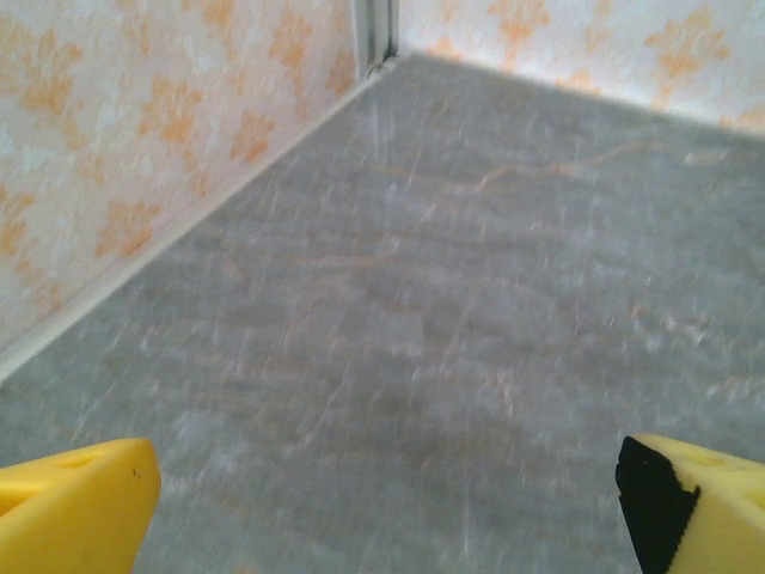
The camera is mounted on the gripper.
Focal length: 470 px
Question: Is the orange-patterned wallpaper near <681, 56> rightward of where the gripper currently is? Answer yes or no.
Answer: Yes.

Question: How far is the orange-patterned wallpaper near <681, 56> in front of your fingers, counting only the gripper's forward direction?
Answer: 36 centimetres.

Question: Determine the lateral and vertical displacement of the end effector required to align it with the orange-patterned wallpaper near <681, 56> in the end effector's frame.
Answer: 25 centimetres to the right, then 8 centimetres up.

